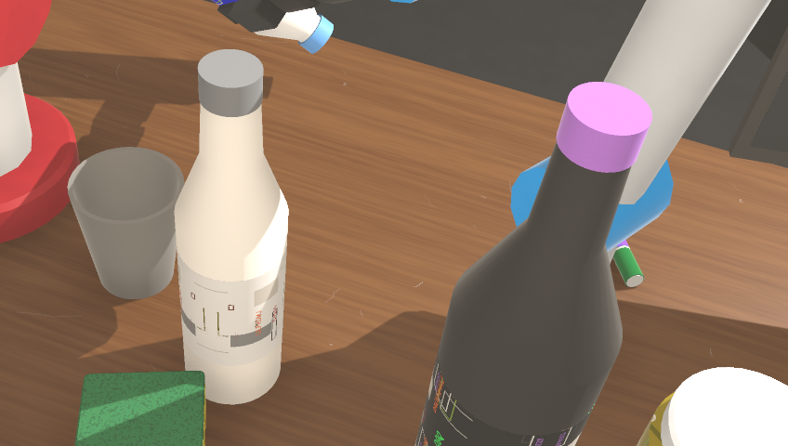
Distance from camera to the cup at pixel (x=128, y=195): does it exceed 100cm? No
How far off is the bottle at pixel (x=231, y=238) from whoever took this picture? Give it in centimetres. 48cm
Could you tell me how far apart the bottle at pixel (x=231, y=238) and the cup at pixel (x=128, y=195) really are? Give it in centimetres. 18cm
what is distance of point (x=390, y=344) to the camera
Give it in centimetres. 62cm
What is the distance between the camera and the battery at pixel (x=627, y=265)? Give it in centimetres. 68cm
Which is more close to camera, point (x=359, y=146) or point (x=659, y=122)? Point (x=659, y=122)
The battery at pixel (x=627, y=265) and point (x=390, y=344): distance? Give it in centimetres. 19cm
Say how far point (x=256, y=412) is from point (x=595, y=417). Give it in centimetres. 22cm
